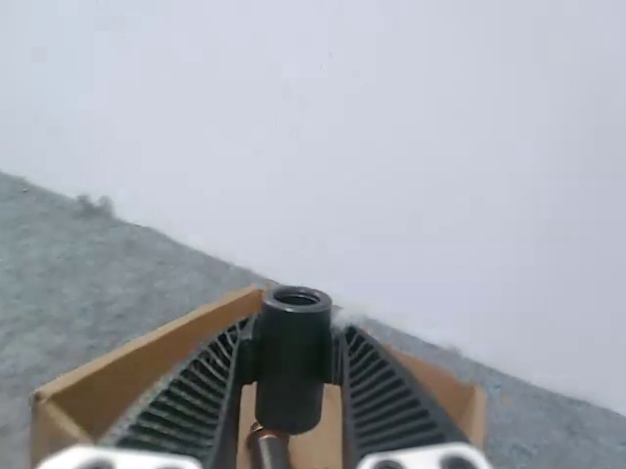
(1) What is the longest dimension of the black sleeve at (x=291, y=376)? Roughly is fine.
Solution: 4 cm or so.
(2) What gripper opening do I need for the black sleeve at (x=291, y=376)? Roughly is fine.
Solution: Somewhere near 2 cm.
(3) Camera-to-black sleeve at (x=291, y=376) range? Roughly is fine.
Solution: Depth: 11 cm.
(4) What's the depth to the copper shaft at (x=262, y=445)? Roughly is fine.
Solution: Its depth is about 19 cm.
